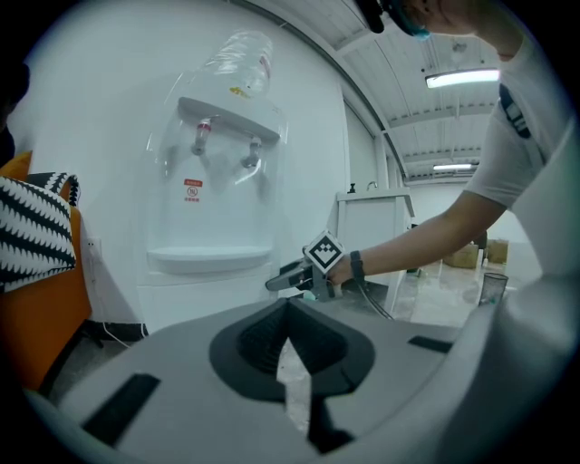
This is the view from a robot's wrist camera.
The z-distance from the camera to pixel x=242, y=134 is 271mm.
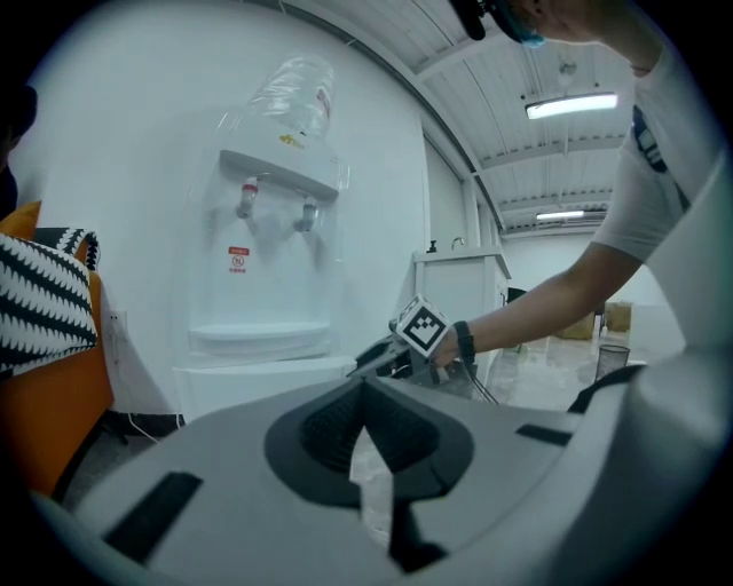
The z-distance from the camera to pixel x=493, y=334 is 254mm.
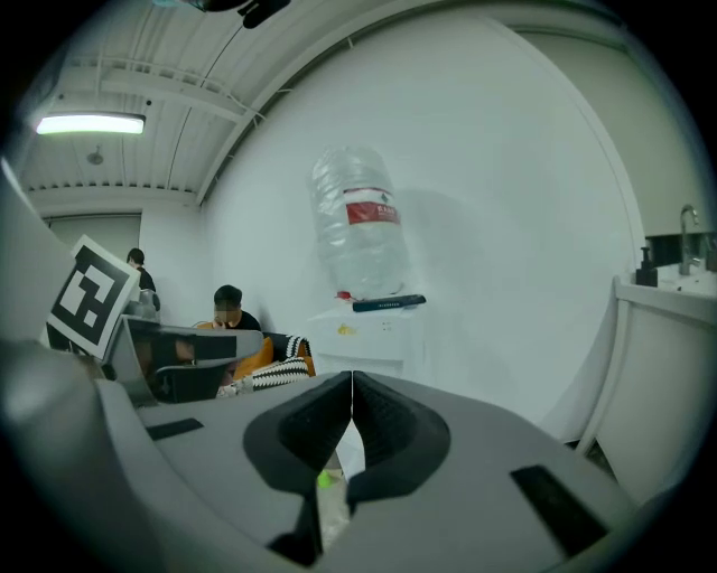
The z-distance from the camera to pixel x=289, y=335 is 1046mm.
